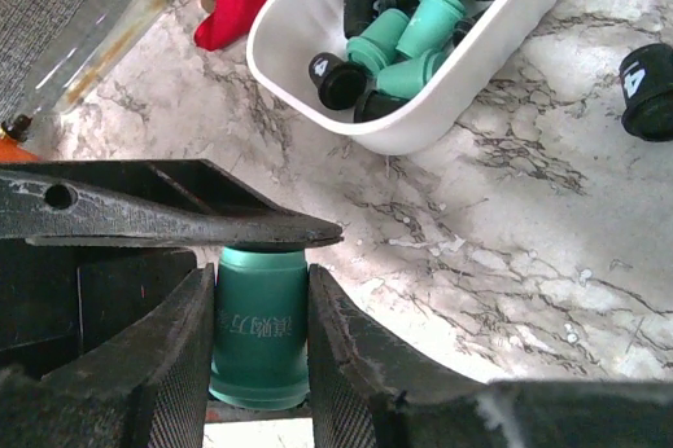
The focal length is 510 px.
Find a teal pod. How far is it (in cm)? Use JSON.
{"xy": [258, 365], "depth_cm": 13.2}
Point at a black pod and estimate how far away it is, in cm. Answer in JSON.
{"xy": [650, 69], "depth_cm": 24.9}
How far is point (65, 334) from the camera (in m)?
0.18
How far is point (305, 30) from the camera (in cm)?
38.9
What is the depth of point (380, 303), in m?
0.32
